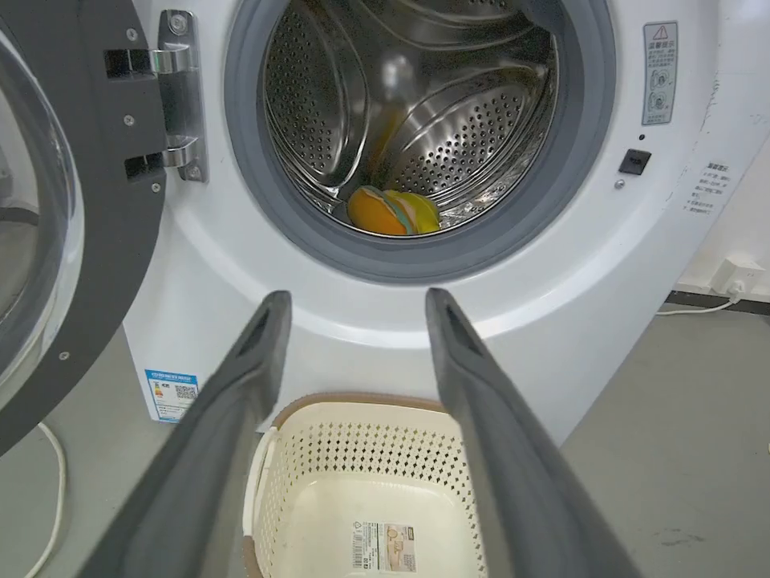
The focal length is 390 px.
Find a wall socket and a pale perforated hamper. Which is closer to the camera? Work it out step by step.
Wall socket: pixel (740, 270), depth ≈ 97.9 cm
Pale perforated hamper: pixel (358, 506), depth ≈ 53.2 cm
Depths: 53.2 < 97.9
Closer to the camera: pale perforated hamper
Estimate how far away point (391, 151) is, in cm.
73.3
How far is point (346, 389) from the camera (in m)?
0.51
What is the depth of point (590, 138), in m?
0.34
